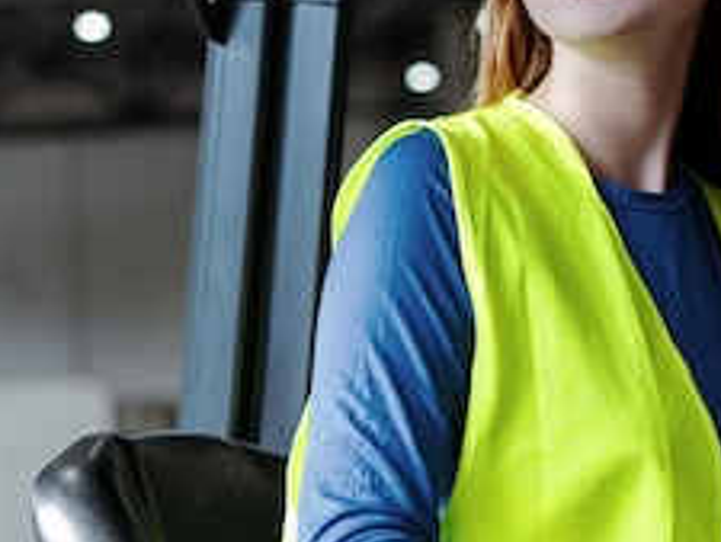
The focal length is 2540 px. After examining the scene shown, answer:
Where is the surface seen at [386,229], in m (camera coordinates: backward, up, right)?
(-1.85, 0.03, 0.02)

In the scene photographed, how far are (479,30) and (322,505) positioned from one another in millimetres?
632

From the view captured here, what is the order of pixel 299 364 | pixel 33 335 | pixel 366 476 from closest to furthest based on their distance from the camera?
1. pixel 366 476
2. pixel 299 364
3. pixel 33 335

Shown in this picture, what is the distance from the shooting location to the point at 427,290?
1836 mm

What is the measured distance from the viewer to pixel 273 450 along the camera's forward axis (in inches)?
105

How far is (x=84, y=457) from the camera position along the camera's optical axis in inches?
87.3

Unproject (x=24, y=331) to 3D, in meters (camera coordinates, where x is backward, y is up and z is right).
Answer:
(-29.26, -0.70, -3.88)

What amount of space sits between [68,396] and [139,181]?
32.4 feet

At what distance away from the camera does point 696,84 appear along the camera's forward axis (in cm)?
222

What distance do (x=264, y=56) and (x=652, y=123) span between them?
0.78m

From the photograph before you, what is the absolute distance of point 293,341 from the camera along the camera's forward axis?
2753mm

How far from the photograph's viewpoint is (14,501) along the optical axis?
65.4 ft

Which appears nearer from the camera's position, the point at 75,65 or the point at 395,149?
the point at 395,149

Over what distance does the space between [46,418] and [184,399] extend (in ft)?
56.5

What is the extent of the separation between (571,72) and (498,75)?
139 millimetres

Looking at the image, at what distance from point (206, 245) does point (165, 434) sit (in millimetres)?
486

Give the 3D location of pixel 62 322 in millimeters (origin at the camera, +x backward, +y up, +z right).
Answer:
(-29235, -592, -3436)

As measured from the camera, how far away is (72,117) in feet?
99.7

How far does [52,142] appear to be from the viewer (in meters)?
29.5

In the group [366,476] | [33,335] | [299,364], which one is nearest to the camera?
[366,476]

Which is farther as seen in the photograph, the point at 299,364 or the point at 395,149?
the point at 299,364

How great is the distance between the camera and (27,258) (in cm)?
2957

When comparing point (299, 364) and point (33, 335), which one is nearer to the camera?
point (299, 364)
